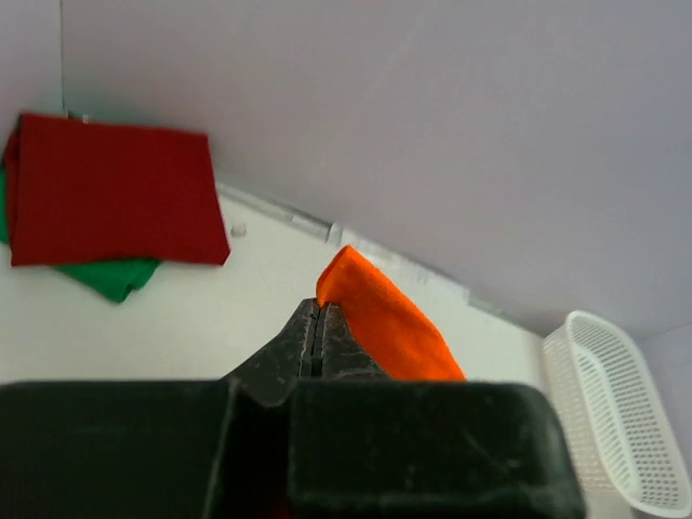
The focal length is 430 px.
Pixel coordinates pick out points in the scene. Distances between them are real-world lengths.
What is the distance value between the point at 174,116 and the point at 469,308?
0.625 meters

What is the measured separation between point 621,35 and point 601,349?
0.687 metres

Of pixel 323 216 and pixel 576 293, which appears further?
pixel 576 293

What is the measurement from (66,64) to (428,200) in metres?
0.564

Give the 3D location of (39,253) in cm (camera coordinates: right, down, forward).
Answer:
(-33.4, -1.1, 47.0)

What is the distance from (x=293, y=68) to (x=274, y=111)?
74 millimetres

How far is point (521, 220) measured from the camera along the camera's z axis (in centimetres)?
71.3

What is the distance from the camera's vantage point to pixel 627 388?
0.886m

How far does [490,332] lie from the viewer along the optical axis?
828 millimetres

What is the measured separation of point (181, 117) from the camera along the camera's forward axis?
62.7cm

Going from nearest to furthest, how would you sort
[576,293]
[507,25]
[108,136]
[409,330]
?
[409,330], [507,25], [108,136], [576,293]

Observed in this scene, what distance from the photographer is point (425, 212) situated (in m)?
0.728

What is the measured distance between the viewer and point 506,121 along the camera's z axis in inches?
22.67

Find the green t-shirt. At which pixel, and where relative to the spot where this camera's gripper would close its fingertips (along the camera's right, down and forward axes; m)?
(114, 276), offset (-0.263, -0.002, 0.357)

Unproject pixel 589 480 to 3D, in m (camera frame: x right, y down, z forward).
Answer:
(0.419, 0.361, 0.698)

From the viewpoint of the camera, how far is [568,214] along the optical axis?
2.269 feet

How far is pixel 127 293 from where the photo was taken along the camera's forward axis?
524mm
